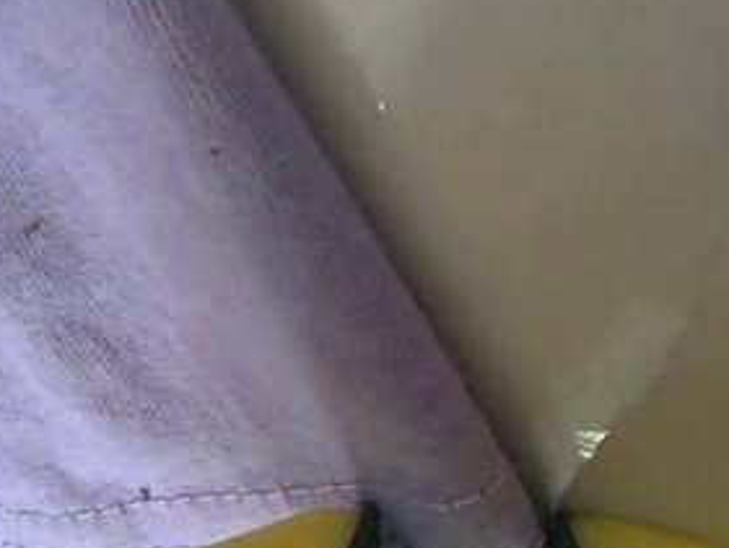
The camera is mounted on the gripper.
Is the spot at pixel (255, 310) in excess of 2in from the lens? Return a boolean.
True
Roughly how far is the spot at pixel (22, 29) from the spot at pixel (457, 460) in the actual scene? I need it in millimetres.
47mm.
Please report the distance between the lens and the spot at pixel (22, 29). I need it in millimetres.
74mm.
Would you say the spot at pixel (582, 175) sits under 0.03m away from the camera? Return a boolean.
False
